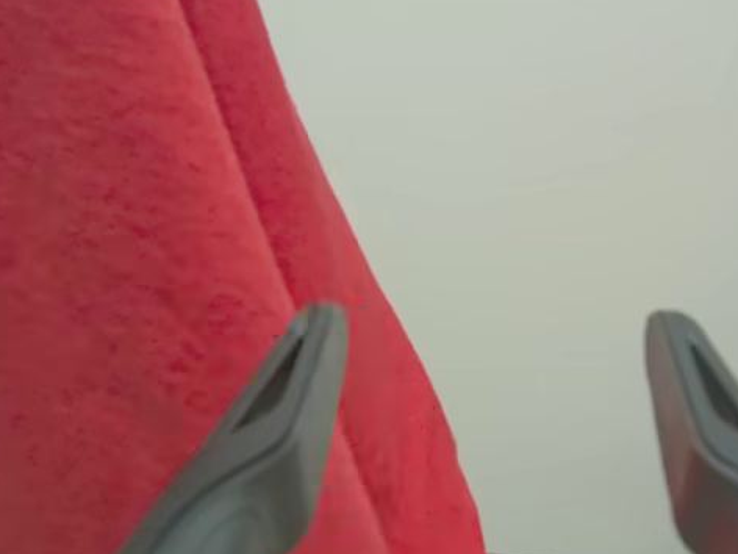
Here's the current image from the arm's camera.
Query: Less than 30 centimeters between the lens and point 673,85?
[A] No [B] Yes
Result: A
Query: Less than 200 centimeters between the lens and point 521,395?
[A] Yes [B] No
Result: A
Query: Less than 38 centimeters between the lens and point 635,263?
[A] Yes [B] No
Result: B
Query: Less than 100 centimeters between the lens and point 482,284?
[A] Yes [B] No
Result: A
Query: Less than 40 centimeters between the lens and point 610,323?
[A] Yes [B] No
Result: B
Query: Less than 30 centimeters between the lens and point 615,318?
[A] No [B] Yes
Result: A
